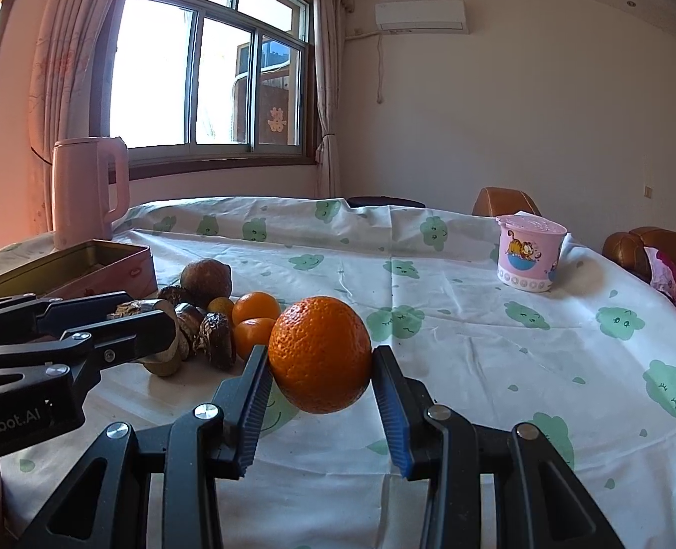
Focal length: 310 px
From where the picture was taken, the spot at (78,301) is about 113 mm away.
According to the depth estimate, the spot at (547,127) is 1779 mm from the camera.
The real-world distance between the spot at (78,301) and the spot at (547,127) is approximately 2701 mm.
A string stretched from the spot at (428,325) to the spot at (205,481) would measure 231 mm.
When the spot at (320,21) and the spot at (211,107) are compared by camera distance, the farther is the spot at (320,21).
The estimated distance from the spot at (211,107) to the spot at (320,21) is 1241 mm.
